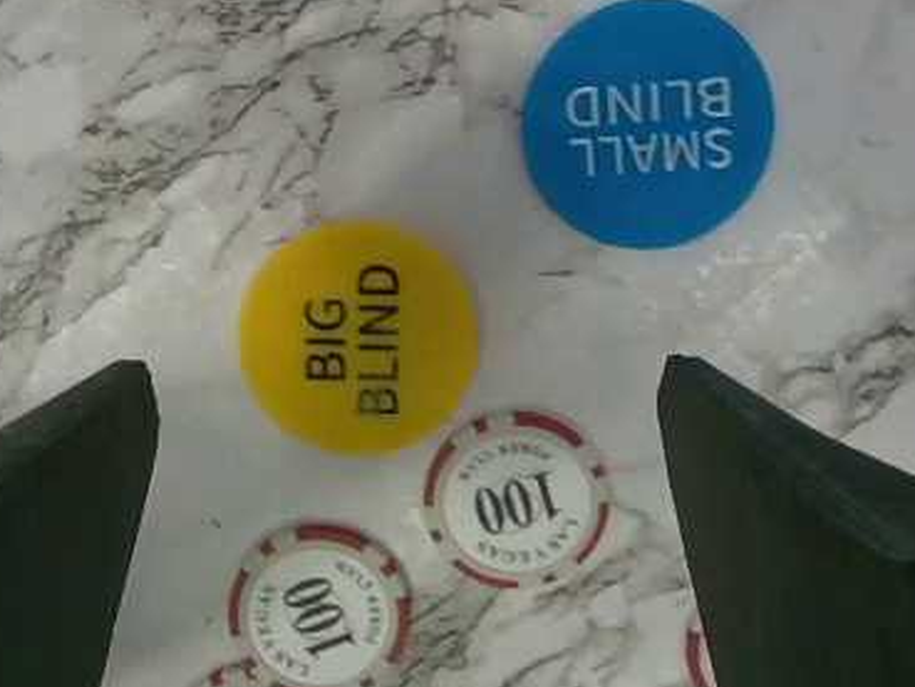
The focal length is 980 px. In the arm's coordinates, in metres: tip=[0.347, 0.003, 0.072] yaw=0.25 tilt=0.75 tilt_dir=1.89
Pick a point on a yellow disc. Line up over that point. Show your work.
Yellow disc: at (358, 336)
Where the gripper would land: (432, 316)
Error right in the image ≈ -0.015 m
Error up in the image ≈ -0.003 m
Image right, in the arm's axes = (cos(yaw), sin(yaw)) = (cos(0.25), sin(0.25)) = (0.969, 0.247)
Image up, in the arm's axes = (-sin(yaw), cos(yaw)) = (-0.247, 0.969)
Move = error right * image right + error up * image up = -0.015 * (0.969, 0.247) + (-0.003) * (-0.247, 0.969) = (-0.014, -0.007) m
New position = tip + move = (0.347, 0.003) + (-0.014, -0.007) = (0.333, -0.004) m
Length of the move = sqrt((-0.014)^2 + (-0.007)^2) = 0.016 m
Lined up before the move (within 0.02 m)? 0.016 < 0.02, so yes
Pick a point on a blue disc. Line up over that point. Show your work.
Blue disc: at (648, 120)
Where the gripper would land: (432, 316)
Error right in the image ≈ 0.044 m
Error up in the image ≈ 0.040 m
Image right, in the arm's axes = (cos(yaw), sin(yaw)) = (cos(0.25), sin(0.25)) = (0.969, 0.247)
Image up, in the arm's axes = (-sin(yaw), cos(yaw)) = (-0.247, 0.969)
Move = error right * image right + error up * image up = 0.044 * (0.969, 0.247) + 0.040 * (-0.247, 0.969) = (0.033, 0.050) m
New position = tip + move = (0.347, 0.003) + (0.033, 0.050) = (0.380, 0.053) m
Length of the move = sqrt(0.033^2 + 0.050^2) = 0.060 m
Lined up before the move (within 0.02 m)? 0.060 >= 0.02, so no
